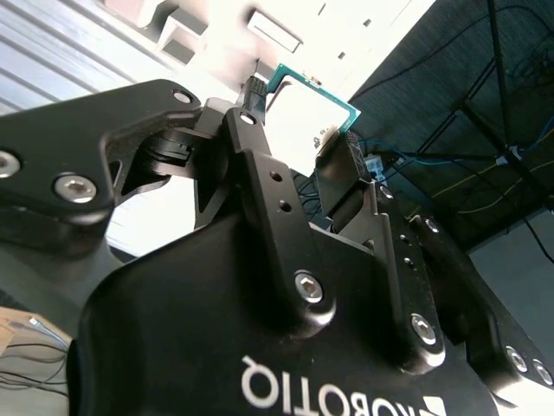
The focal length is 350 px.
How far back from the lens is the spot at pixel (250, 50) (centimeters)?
36
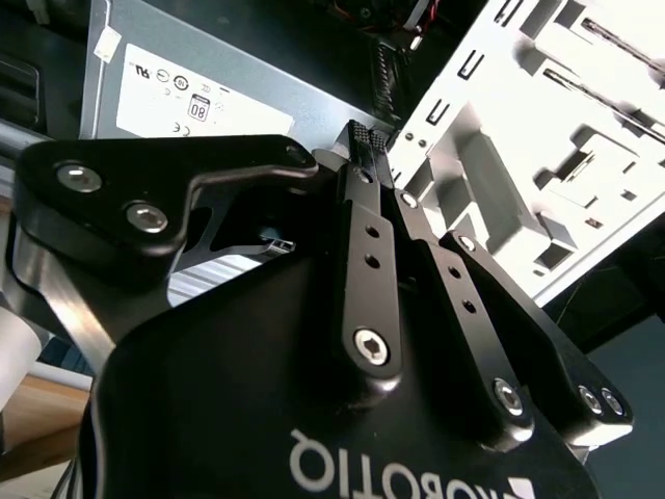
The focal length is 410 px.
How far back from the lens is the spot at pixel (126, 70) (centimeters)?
18
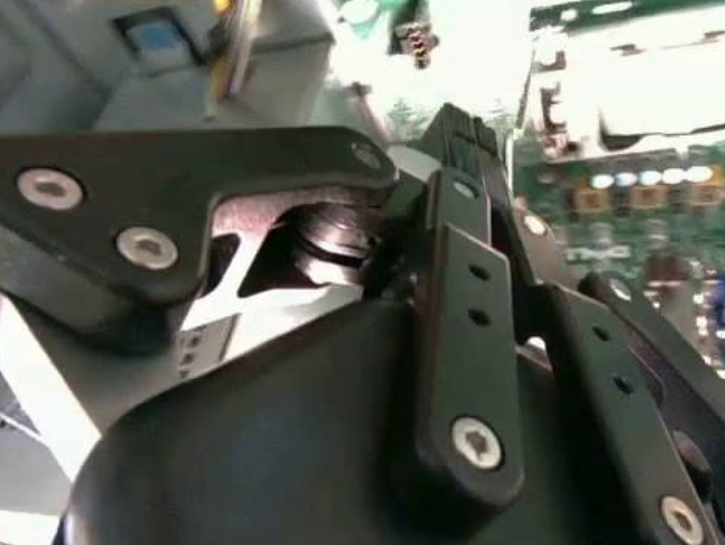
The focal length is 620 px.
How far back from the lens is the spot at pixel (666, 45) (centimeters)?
16
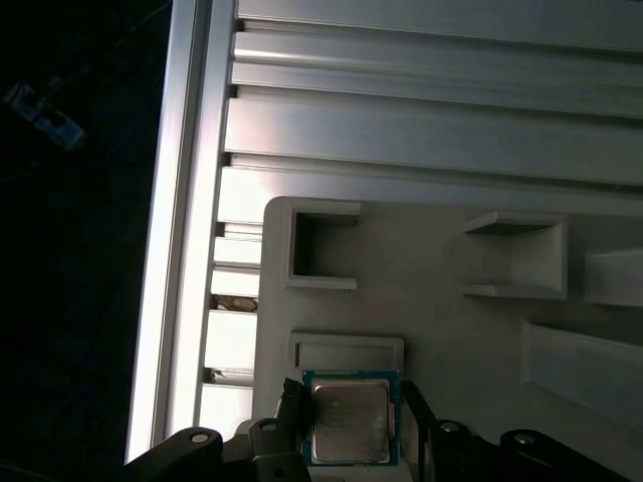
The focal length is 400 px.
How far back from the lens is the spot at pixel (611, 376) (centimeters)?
15
